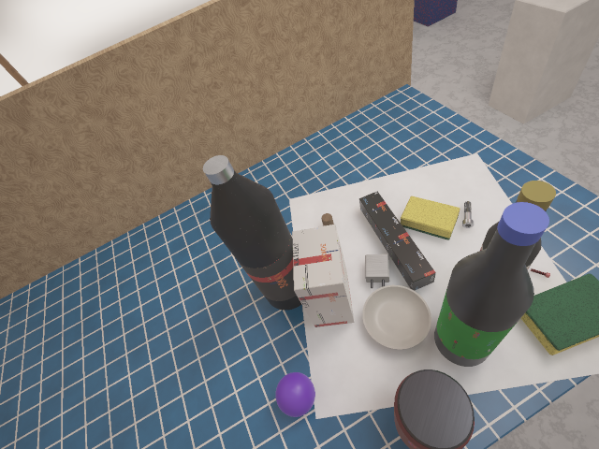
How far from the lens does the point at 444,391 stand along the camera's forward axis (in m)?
0.34

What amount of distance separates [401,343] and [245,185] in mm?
329

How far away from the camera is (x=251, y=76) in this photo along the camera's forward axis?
676 mm

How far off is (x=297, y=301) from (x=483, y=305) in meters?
0.31

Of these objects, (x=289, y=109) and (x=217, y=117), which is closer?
(x=217, y=117)

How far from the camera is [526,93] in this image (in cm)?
157.2

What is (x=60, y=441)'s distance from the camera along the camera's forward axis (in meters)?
0.53

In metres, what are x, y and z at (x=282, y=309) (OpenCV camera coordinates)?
(-0.030, 0.149, 0.571)

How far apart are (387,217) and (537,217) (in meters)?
0.35

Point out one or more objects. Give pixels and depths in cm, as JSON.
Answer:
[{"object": "bottle", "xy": [490, 288], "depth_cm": 30.0}, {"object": "ball", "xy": [295, 394], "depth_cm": 43.7}, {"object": "sponge", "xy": [565, 314], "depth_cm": 44.2}, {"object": "plug", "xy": [376, 268], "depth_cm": 55.3}]

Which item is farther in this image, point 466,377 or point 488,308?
point 466,377

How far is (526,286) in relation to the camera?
0.984ft

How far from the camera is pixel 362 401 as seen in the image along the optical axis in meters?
0.46

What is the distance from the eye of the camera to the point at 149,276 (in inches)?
27.23

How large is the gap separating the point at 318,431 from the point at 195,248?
0.43 meters

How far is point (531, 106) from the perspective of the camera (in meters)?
1.59

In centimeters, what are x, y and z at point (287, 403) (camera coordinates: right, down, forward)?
(-1.6, 24.1, 43.6)

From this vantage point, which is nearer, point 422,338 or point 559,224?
point 422,338
